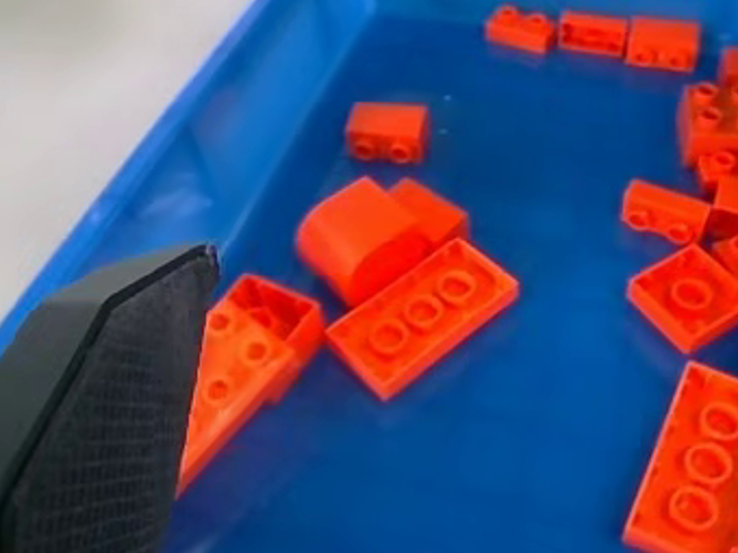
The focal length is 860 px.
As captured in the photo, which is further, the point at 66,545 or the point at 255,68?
the point at 255,68

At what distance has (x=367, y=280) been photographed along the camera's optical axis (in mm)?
283

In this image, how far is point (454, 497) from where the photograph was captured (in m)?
0.247

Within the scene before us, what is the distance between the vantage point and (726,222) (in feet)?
0.928

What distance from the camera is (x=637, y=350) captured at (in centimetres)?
26.7

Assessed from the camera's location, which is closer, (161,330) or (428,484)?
(161,330)

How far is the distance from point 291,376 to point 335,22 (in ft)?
0.596

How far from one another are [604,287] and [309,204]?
0.377ft

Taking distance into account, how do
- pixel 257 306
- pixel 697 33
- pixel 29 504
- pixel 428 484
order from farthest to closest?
pixel 697 33
pixel 257 306
pixel 428 484
pixel 29 504

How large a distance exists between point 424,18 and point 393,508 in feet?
0.801

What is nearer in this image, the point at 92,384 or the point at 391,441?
the point at 92,384

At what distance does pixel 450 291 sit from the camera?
283mm

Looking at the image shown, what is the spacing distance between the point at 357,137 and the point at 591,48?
11.8 cm

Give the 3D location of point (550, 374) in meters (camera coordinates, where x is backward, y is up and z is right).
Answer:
(-0.268, -0.031, 0.057)

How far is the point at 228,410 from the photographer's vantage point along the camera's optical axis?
0.830 feet

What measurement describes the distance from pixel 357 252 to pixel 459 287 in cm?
3.6

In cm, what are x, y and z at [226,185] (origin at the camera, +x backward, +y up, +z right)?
(-31.5, 3.3, -5.1)

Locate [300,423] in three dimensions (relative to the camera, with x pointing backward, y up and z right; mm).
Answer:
(-269, -45, -20)

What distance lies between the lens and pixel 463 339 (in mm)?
281

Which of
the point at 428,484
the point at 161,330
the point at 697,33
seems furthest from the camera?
the point at 697,33

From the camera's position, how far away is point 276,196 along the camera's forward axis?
0.333 m

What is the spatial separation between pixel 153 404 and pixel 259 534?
0.175 m

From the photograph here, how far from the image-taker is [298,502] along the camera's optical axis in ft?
0.829
